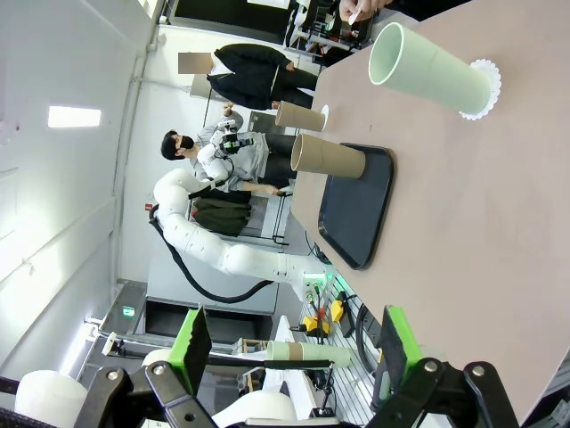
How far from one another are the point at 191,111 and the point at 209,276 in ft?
7.921

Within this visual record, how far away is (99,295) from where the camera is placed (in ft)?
12.650

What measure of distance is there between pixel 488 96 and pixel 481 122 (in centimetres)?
3.9

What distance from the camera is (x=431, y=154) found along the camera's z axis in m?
0.487

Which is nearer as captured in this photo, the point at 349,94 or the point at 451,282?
the point at 451,282

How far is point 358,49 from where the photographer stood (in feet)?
9.779

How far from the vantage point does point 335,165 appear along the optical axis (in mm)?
699

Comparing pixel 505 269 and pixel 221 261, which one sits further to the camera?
pixel 221 261

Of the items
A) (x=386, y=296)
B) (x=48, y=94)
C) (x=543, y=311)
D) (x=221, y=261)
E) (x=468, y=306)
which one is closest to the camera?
(x=543, y=311)

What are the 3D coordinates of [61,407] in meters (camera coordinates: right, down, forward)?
(-0.276, 0.223, 0.277)

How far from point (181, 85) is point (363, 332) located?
4.170 m

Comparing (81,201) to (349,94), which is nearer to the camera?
(349,94)

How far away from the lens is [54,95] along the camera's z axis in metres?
2.043

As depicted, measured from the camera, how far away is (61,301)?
2.747m

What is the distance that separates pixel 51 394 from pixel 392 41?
0.634 m

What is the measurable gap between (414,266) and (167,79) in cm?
442.3

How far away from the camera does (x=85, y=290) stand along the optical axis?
3.376 m

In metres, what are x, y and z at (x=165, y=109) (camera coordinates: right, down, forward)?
(-1.687, -1.591, 4.070)

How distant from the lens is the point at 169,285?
457.1 centimetres

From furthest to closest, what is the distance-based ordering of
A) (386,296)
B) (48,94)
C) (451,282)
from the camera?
(48,94)
(386,296)
(451,282)

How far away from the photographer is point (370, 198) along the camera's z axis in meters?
0.669

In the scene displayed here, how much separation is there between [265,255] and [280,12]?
408.7 centimetres

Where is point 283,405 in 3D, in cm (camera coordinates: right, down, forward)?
(-0.6, 29.8, 47.7)
